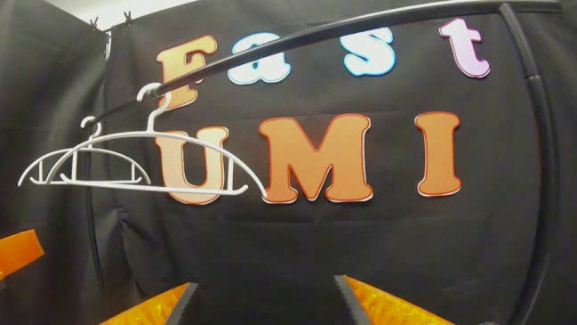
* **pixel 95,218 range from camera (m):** 1.055
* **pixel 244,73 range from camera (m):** 1.043
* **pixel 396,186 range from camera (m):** 0.922
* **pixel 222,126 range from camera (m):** 1.046
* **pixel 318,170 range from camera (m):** 0.971
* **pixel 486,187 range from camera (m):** 0.853
